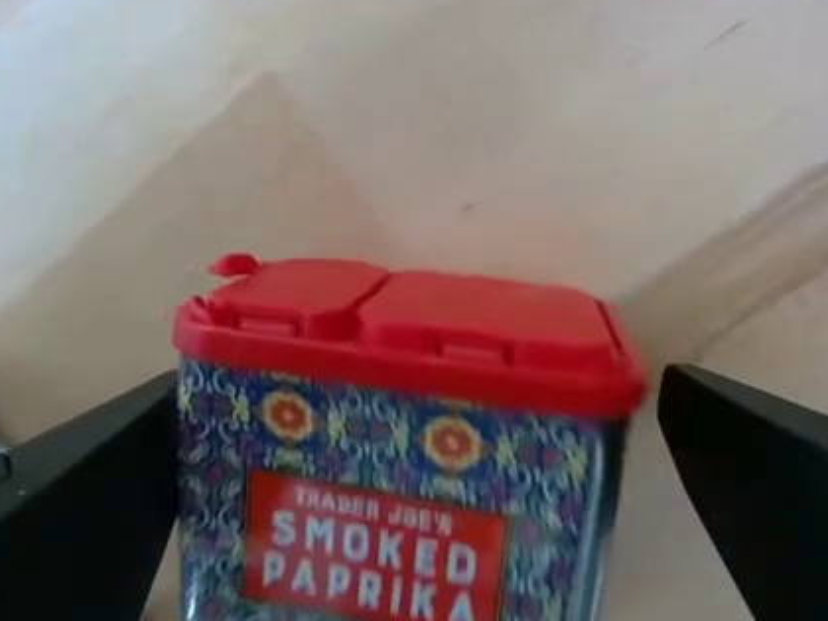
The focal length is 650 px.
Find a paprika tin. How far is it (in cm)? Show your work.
Location: (409, 458)
Endpoints: (180, 453), (621, 453)
Size in the image = 621 − 180 = 441 px
True size ≈ 5.9 cm
Depth = focal length × true size ÷ size in the image = 650 × 5.9 ÷ 441 = 8.7 cm
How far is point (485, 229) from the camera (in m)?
0.13
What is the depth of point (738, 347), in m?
0.12
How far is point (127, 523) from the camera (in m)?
0.08
